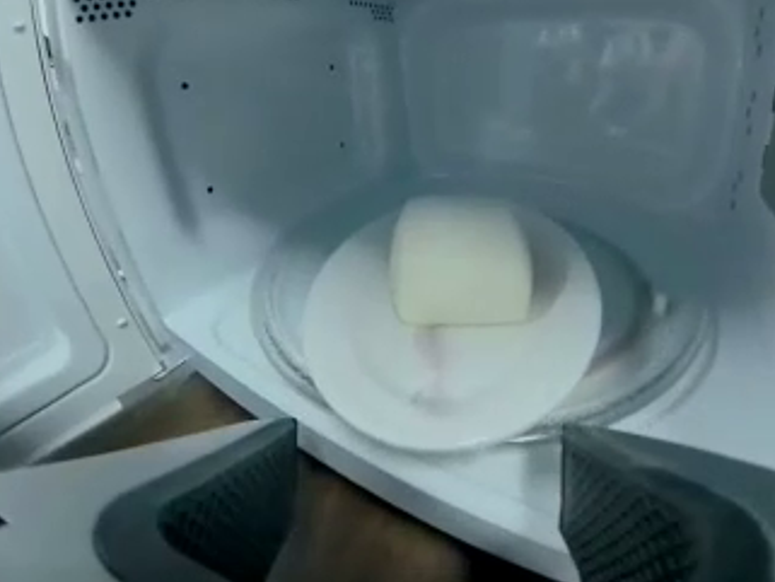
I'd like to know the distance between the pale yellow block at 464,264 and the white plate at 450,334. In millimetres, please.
29
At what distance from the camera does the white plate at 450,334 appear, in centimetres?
14.7
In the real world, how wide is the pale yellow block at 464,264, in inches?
2.3
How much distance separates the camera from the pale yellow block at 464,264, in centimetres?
14.5
